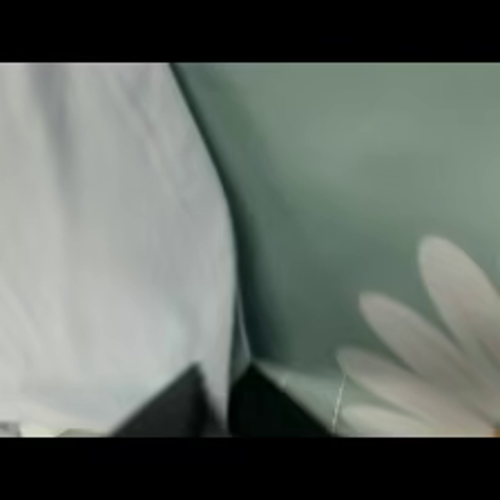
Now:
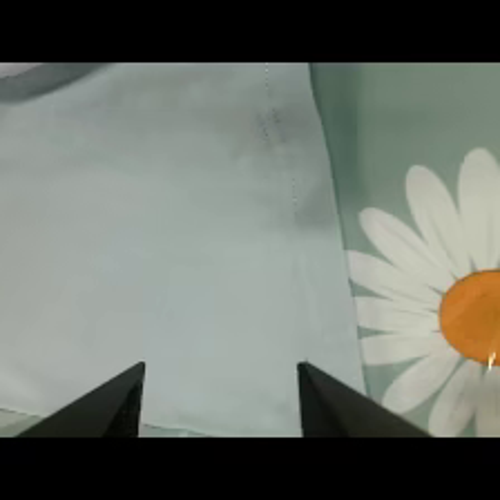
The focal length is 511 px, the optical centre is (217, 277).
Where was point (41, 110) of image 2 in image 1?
out of view
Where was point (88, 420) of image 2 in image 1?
on the gripper
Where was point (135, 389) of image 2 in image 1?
on the gripper
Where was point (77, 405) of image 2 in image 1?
on the gripper
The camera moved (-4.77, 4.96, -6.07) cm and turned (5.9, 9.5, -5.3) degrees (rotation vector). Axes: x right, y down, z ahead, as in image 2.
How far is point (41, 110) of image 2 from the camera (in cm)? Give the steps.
In image 1: out of view, so can't triangulate
Depth ≈ 26.2 cm
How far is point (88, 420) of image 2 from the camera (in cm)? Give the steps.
In image 1: it moves with the camera, so can't triangulate
Depth ≈ 13.9 cm
